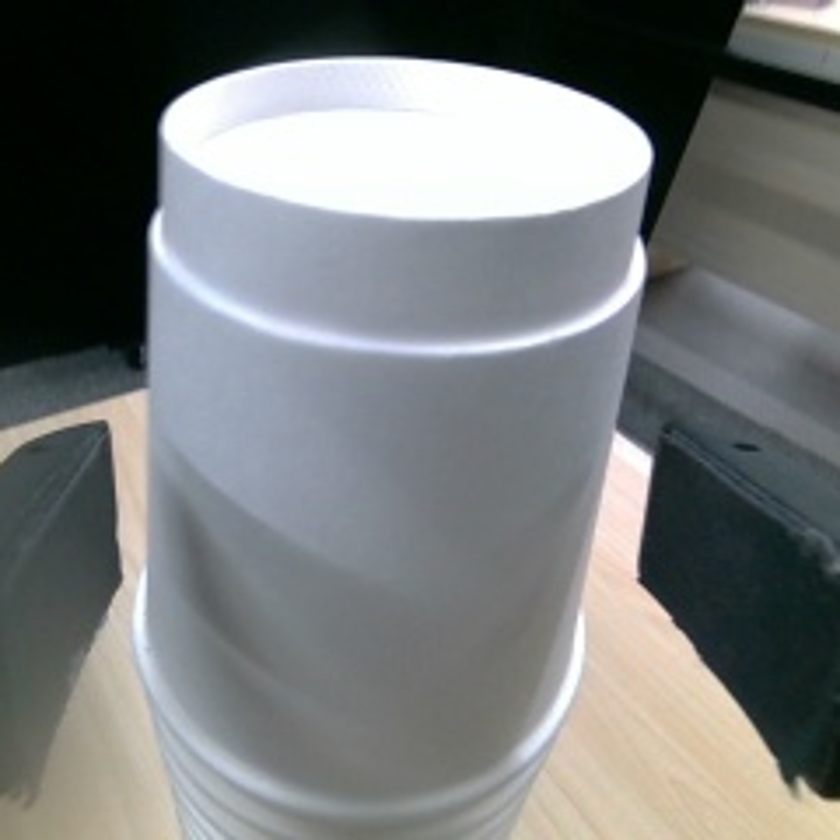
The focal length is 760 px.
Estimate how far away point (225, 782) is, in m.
0.127
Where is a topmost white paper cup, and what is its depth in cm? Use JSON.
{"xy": [397, 435], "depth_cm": 8.5}
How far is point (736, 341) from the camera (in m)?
1.946
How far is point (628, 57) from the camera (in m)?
1.260
